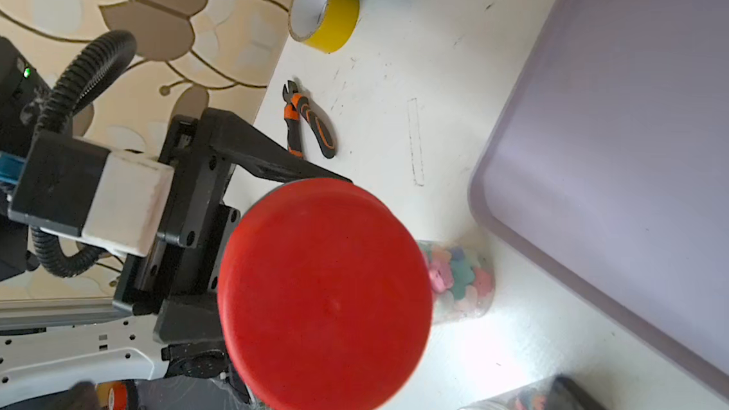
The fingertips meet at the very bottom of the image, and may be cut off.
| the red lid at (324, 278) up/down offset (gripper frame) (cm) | 0.7 up |
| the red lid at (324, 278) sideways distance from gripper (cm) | 0.3 right |
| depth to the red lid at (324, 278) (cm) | 12.0 |
